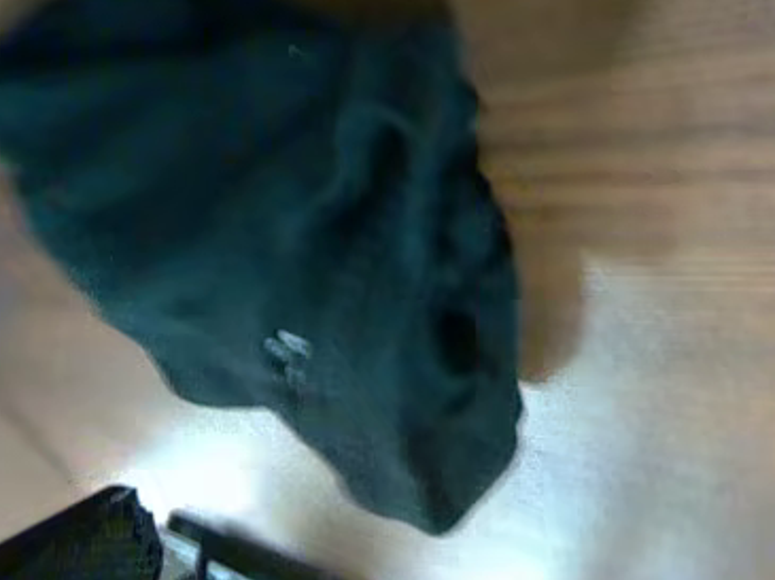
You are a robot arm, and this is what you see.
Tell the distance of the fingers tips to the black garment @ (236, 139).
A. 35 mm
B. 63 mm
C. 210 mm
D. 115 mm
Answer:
D
